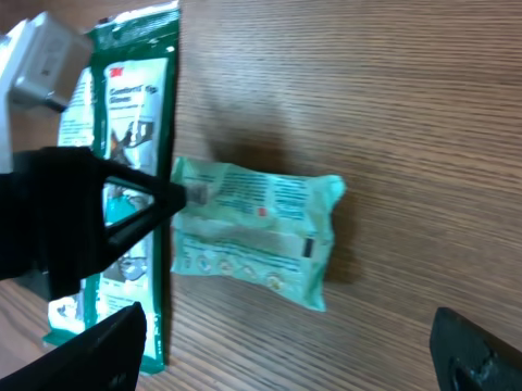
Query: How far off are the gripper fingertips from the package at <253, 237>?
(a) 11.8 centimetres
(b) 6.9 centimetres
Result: (a)
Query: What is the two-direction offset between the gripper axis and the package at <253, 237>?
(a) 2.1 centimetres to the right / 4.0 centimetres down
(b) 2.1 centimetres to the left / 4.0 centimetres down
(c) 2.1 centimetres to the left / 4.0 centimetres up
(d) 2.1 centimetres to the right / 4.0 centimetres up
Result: (b)
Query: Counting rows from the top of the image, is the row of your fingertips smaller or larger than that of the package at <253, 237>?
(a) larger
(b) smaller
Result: (a)
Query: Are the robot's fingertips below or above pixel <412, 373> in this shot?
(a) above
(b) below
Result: (a)
